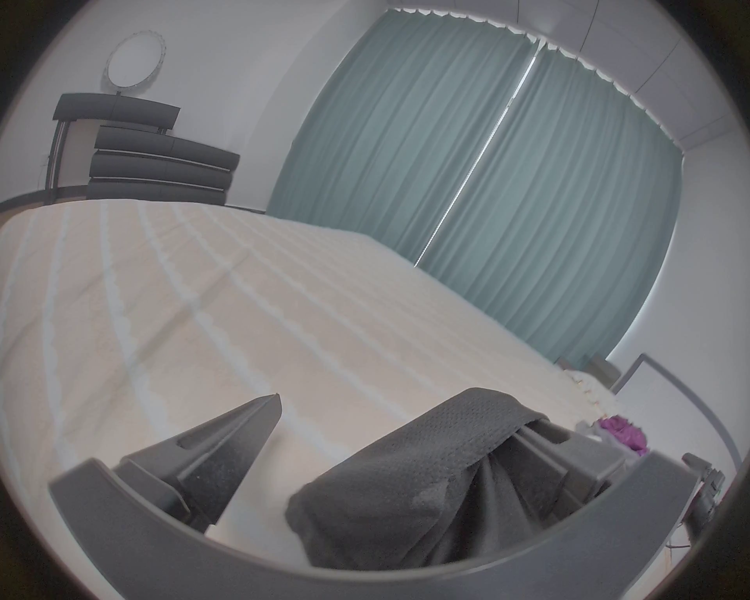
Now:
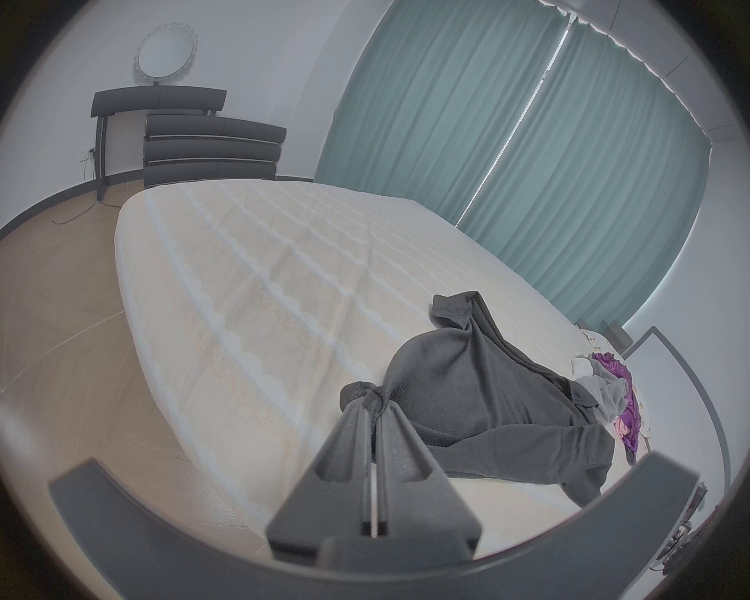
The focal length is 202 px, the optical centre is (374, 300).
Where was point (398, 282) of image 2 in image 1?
[203, 403]
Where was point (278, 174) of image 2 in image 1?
[227, 203]
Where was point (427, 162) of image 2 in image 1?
[385, 193]
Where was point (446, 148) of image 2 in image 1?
[405, 178]
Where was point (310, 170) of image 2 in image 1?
[263, 201]
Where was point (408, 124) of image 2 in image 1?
[366, 153]
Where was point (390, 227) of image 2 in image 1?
[291, 264]
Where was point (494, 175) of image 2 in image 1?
[458, 206]
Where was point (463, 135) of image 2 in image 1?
[424, 164]
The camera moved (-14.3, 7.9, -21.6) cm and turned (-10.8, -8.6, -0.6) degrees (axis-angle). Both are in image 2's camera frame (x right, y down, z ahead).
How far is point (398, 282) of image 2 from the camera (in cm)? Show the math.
In image 1: (203, 403)
Lens distortion: too large to triangulate
Estimated depth ≈ 34.9 cm
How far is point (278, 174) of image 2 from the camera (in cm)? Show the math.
In image 1: (227, 203)
Lens distortion: too large to triangulate
Estimated depth ≈ 172.2 cm
